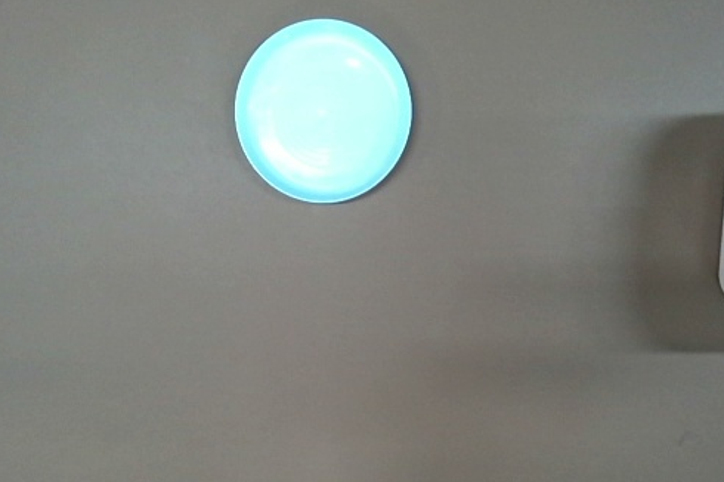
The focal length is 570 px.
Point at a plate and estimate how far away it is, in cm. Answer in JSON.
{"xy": [324, 95], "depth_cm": 60.4}
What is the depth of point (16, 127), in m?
0.626
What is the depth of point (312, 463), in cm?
68.2
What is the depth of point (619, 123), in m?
0.604
